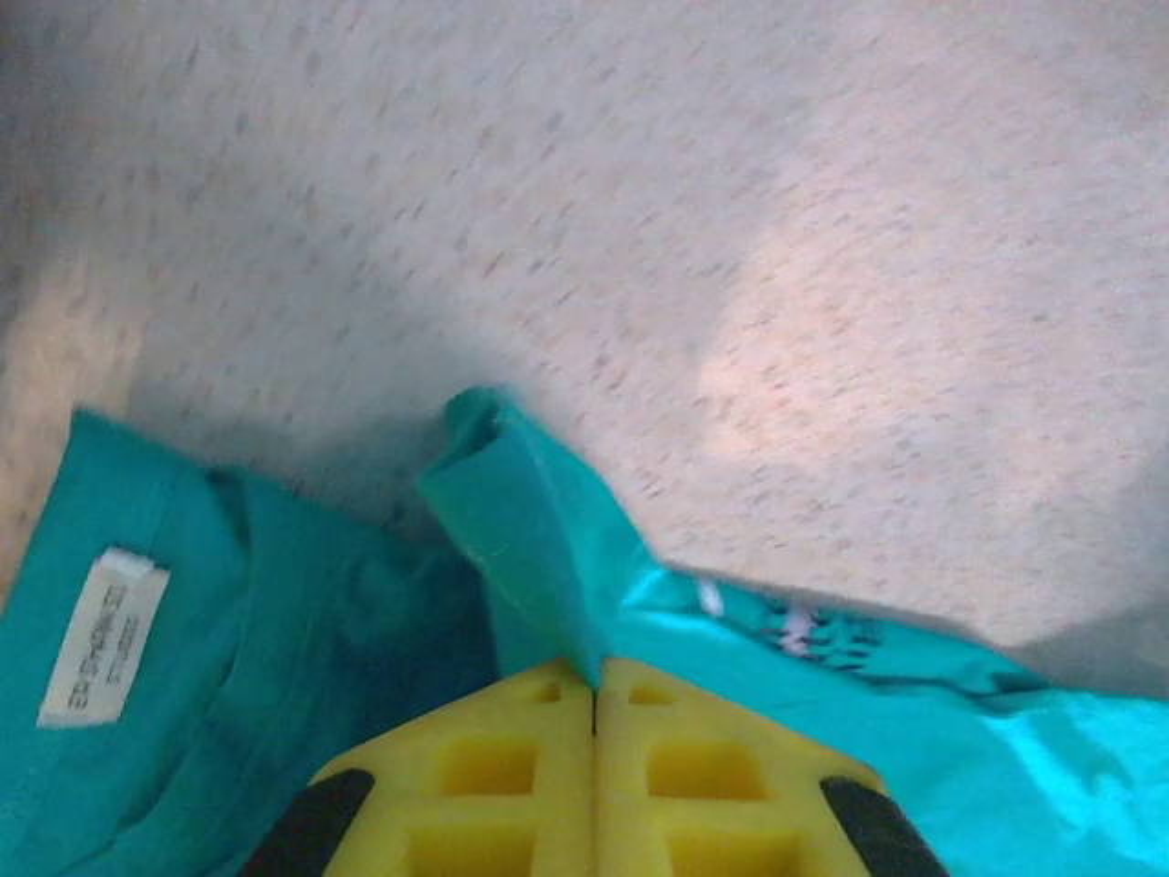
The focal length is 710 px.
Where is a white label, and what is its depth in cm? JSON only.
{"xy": [105, 636], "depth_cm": 16.6}
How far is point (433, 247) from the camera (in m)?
0.22
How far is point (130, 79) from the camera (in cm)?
18.7
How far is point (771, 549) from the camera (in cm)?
27.8
